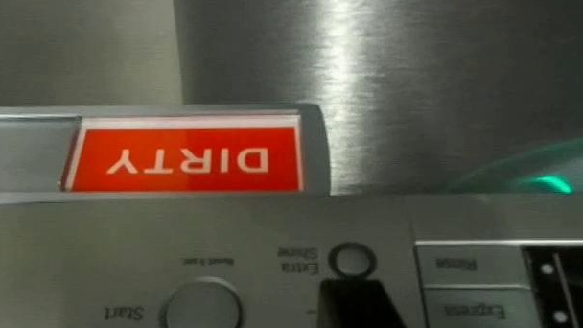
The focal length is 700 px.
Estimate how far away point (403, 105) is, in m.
0.27
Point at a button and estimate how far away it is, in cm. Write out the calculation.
Pixel: (201, 316)
Edge pixels: (163, 316), (241, 316)
Apparent span = 241 - 163 = 78 px
True span ≈ 2.1 cm
Distance = focal length · true span / apparent span = 700 · 2.1 / 78 = 18.8 cm
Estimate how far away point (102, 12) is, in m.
0.32
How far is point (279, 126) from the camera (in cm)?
25.4
